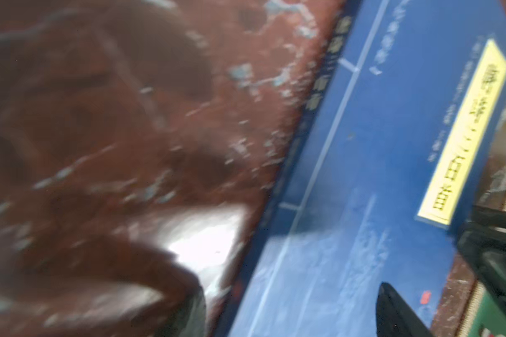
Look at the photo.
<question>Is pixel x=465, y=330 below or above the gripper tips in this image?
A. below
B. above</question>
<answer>A. below</answer>
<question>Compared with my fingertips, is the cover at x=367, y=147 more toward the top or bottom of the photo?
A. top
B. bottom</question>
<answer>A. top</answer>
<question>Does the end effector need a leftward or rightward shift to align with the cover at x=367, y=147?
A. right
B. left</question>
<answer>A. right</answer>
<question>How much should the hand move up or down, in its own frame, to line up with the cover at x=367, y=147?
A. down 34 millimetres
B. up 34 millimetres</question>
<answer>B. up 34 millimetres</answer>
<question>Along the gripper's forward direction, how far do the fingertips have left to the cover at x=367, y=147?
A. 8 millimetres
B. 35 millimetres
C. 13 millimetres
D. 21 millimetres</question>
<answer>B. 35 millimetres</answer>
